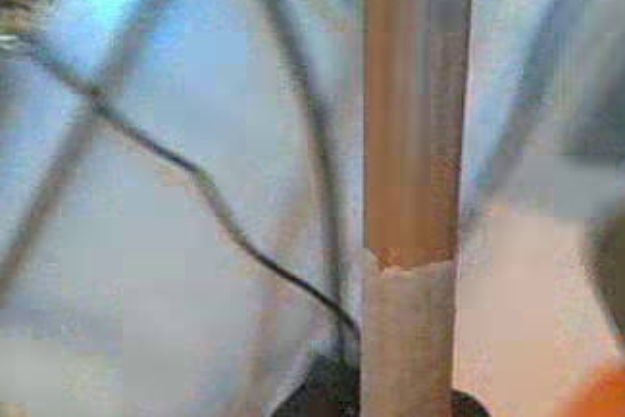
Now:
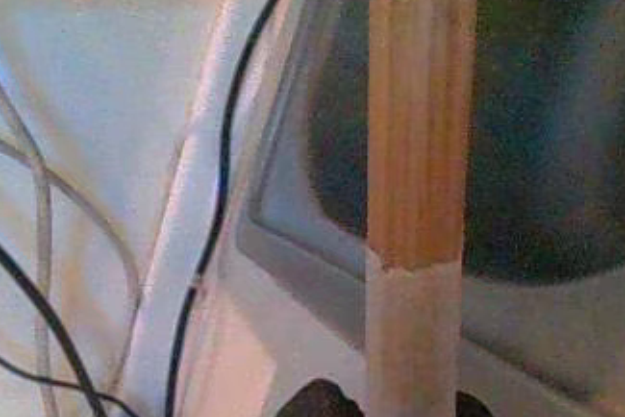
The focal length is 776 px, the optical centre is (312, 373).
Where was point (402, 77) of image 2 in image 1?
moved
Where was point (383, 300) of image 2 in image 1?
moved
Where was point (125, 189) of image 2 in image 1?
hidden
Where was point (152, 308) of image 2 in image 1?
hidden
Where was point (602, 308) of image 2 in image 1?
out of view
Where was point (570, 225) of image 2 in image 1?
out of view
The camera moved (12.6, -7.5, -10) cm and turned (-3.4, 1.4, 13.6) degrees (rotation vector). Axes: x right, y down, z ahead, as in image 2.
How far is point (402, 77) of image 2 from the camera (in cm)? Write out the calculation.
Same point in image 1: it moved, so can't triangulate
Depth by eye ≈ 6.5 cm
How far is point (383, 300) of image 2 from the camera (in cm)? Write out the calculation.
Same point in image 1: it moved, so can't triangulate
Depth by eye ≈ 6.7 cm
